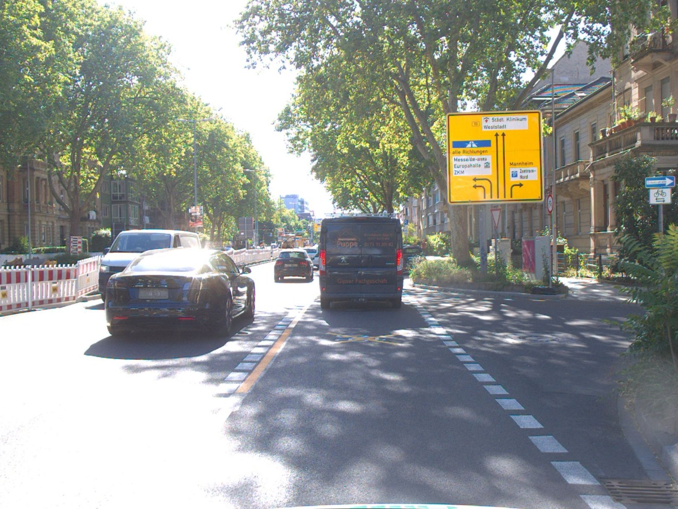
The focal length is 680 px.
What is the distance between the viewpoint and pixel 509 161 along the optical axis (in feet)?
78.7

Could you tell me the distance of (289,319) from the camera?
47.0 ft

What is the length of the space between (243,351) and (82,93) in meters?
44.2

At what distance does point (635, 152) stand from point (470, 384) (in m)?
20.6

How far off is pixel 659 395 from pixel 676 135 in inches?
871

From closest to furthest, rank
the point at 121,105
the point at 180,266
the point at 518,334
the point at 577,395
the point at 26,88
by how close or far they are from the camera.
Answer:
the point at 577,395 → the point at 180,266 → the point at 518,334 → the point at 26,88 → the point at 121,105

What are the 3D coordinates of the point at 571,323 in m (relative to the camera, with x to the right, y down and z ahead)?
(4.63, 1.31, 13.44)

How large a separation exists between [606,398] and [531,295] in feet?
46.9

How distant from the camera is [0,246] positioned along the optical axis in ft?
195

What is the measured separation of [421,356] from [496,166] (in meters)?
15.6

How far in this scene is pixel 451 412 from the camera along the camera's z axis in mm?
6586

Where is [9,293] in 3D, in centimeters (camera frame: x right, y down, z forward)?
(-737, 84, 1565)

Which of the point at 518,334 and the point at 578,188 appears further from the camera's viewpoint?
the point at 578,188

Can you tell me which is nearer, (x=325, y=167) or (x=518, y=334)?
(x=518, y=334)

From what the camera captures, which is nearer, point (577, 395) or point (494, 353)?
point (577, 395)

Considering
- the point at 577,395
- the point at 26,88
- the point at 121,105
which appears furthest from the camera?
the point at 121,105

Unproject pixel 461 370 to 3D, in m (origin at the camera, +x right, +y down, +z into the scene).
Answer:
(1.54, 1.39, 8.57)

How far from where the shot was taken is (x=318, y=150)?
205 feet

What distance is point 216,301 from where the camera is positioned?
1082 cm

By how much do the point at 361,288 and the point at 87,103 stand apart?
50539mm

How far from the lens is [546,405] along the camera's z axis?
679 cm

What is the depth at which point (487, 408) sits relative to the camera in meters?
6.75

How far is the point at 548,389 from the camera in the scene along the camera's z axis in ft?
24.4
